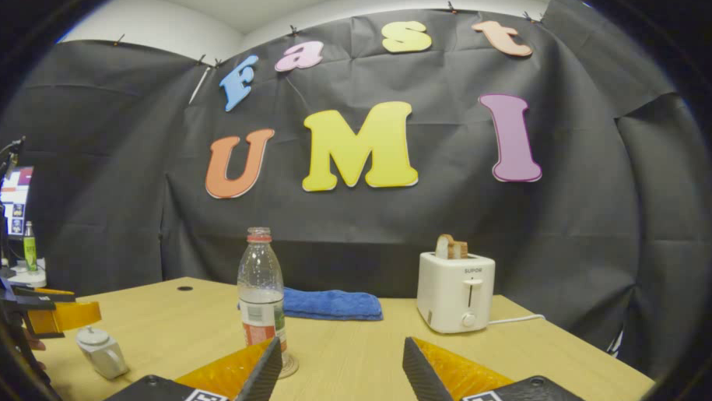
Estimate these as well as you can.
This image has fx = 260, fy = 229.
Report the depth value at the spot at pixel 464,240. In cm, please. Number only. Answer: 66.7
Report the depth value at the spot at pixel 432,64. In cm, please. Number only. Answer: 80.4
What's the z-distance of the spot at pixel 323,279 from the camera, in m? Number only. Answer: 0.743
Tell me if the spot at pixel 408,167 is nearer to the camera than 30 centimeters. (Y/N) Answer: N
